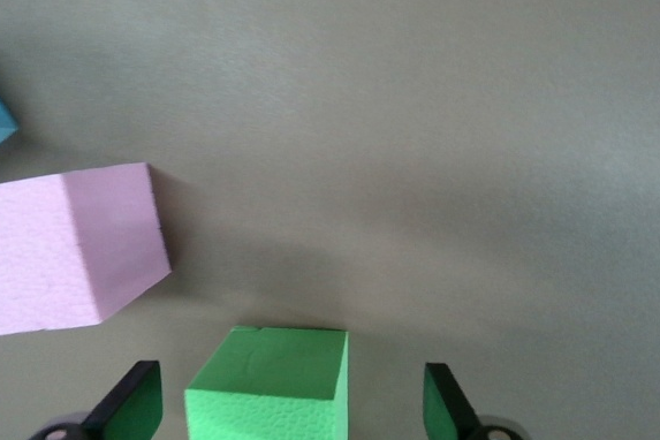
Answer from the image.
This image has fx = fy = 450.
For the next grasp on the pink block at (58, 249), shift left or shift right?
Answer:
left
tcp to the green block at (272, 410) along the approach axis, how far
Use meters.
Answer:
0.006 meters
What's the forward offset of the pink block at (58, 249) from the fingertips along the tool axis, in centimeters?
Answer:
0.8 centimeters
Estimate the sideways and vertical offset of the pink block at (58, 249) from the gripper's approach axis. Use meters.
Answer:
left 0.089 meters and up 0.050 meters
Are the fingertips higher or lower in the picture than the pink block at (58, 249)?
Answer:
lower
